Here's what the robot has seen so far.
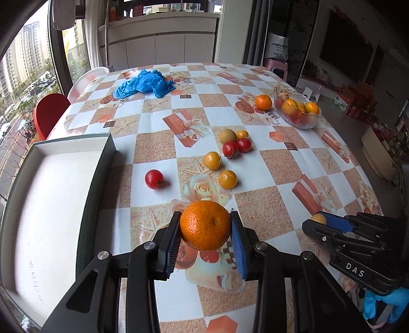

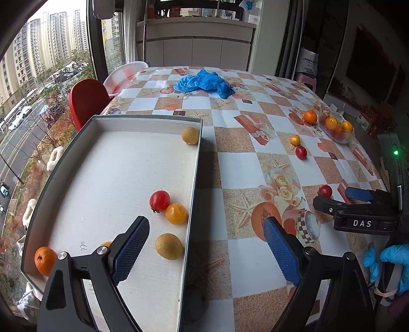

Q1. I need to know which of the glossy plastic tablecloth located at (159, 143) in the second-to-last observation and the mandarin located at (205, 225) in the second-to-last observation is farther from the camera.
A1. The glossy plastic tablecloth, I'd say.

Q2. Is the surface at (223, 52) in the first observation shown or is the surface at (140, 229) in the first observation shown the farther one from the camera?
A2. The surface at (223, 52) in the first observation shown sits farther back.

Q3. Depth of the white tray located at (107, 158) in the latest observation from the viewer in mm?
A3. It's about 209 mm away.

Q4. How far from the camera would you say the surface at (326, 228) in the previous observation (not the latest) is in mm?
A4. Approximately 126 mm.

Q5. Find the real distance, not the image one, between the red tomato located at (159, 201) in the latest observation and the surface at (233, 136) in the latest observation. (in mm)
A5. It's about 174 mm.

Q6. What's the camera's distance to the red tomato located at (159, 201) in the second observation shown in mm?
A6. About 158 mm from the camera.

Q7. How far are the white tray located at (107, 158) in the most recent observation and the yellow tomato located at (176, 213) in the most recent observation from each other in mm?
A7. 149 mm

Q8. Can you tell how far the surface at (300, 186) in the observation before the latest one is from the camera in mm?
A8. Estimated at 206 mm.

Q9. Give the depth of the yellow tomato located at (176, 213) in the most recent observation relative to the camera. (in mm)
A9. Somewhere near 153 mm.

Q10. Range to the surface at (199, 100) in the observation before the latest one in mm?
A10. It's 318 mm away.

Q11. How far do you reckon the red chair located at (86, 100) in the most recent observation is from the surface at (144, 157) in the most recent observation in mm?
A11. Around 815 mm, point to point.

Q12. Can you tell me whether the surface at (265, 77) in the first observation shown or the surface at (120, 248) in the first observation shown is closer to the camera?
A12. The surface at (120, 248) in the first observation shown is closer.

